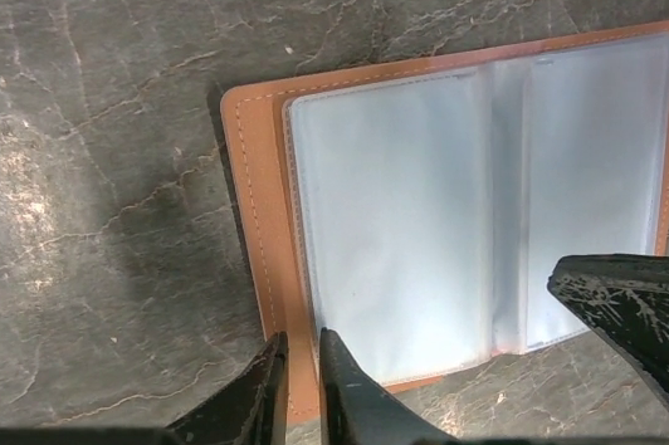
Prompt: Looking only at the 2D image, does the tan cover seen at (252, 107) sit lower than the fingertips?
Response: No.

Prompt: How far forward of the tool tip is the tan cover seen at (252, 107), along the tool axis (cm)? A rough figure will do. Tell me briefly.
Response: Roughly 4 cm.

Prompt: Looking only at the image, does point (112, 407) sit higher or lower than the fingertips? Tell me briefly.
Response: Point (112, 407) is lower in the image.

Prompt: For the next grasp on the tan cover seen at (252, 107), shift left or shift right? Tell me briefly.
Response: Pretty sure it's left.

